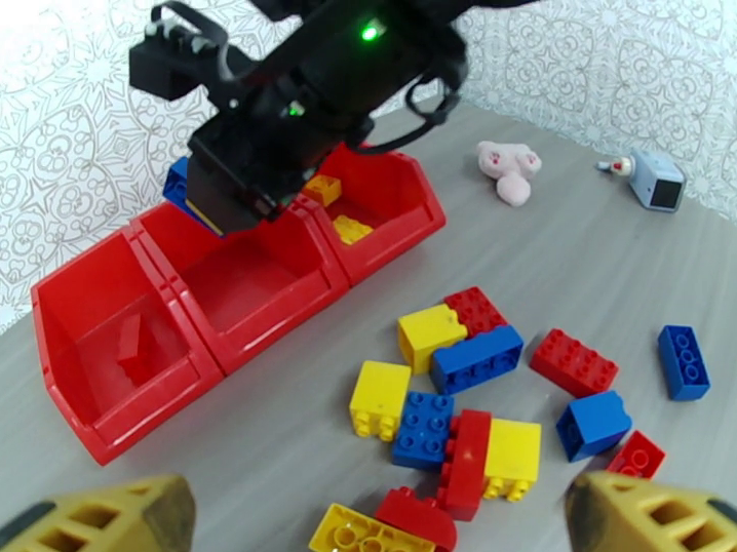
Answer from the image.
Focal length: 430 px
(1) If a robot mixed up left and right and fetched what it thought was the right one of the yellow brick near x=429, y=329 and the blue lego near x=594, y=423 in this image, which would it bring, the blue lego near x=594, y=423 or the yellow brick near x=429, y=329?
Solution: the yellow brick
(2) If this photo were rotated 360 degrees, which side would the blue lego near x=594, y=423 be on, right or left?
Solution: right
(3) From the camera's view, if the gripper moved a little rightward, would the space between it and the yellow brick near x=429, y=329 get larger or smaller?
Solution: smaller
(4) If I want a cropped picture showing the red lego near x=563, y=360 without the blue brick near x=686, y=373, should I cut from the left or right side?
Solution: right
(5) Would the horizontal pixel coordinate of the centre be smaller than that of the blue brick near x=686, y=373?
Solution: yes
